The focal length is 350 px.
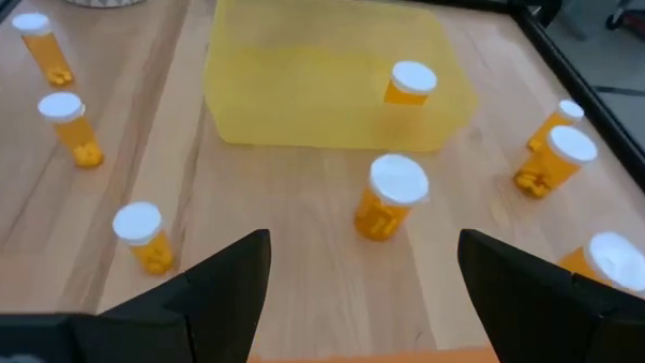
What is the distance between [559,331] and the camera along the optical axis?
64mm

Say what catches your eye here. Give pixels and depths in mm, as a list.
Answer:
- yellow bin (329, 78): 417 mm

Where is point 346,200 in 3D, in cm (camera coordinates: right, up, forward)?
(2.2, -1.8, 31.7)

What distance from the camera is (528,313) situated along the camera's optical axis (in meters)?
0.073

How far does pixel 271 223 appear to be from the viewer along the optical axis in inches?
11.48

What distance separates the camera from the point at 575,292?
2.50 inches

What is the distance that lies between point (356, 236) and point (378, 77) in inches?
8.98

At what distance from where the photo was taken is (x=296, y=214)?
0.300 meters

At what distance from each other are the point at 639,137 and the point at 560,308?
255.1 centimetres

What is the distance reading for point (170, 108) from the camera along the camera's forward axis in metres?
0.352

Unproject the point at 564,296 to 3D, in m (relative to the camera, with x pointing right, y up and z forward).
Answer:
(0.045, -0.021, 0.063)

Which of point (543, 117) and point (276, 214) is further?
point (543, 117)

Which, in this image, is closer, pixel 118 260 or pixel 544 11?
pixel 118 260

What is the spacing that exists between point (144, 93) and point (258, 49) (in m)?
0.144

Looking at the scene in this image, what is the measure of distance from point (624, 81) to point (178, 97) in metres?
2.924

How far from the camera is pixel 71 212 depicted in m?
0.271

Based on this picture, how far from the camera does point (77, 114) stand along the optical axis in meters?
0.257

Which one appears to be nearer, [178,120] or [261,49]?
[178,120]
